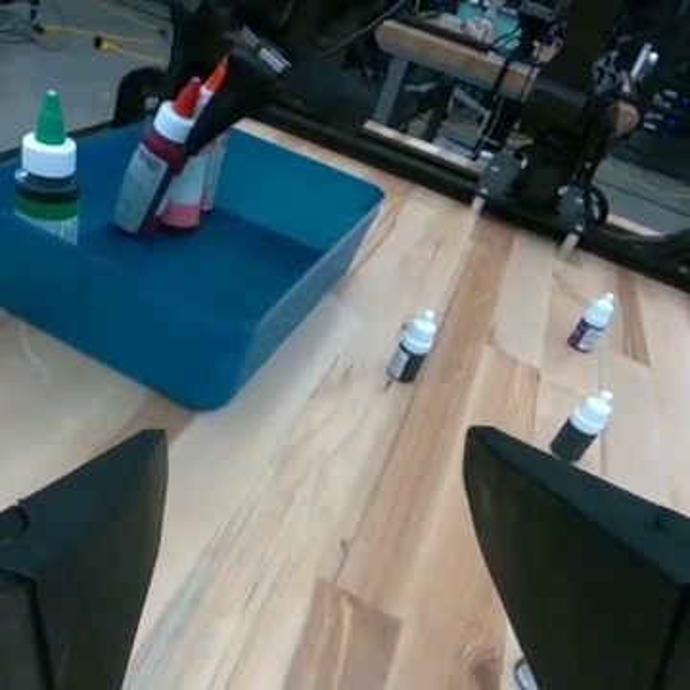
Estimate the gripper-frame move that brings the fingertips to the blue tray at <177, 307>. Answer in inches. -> Left 2 in, then down 1 in, then forward 8 in.
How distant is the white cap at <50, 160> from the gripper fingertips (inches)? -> Roughly 11 in.
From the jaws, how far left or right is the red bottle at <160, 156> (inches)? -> Left 3 in.
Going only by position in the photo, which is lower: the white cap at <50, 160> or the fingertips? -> The fingertips.
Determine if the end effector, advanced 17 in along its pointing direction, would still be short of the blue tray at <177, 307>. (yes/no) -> No.
